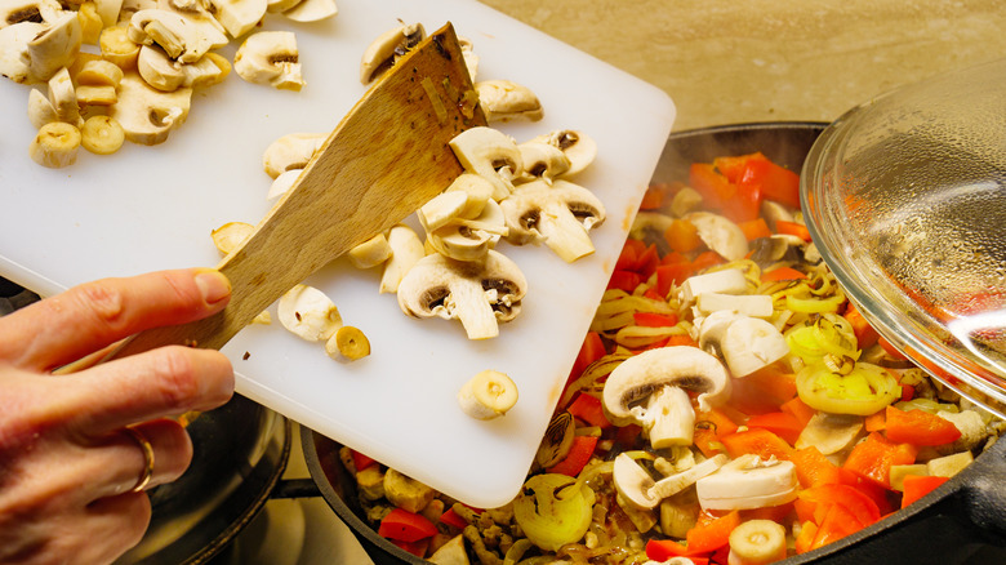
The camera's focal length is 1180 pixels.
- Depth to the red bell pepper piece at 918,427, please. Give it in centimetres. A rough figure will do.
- approximately 47 cm
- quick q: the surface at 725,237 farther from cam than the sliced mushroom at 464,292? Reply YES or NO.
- YES
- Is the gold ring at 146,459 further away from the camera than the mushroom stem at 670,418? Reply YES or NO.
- NO
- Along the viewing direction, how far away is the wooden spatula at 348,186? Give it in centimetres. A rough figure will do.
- approximately 46 cm
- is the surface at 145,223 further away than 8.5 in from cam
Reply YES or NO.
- YES
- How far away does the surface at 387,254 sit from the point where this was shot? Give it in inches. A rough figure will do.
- approximately 19 in
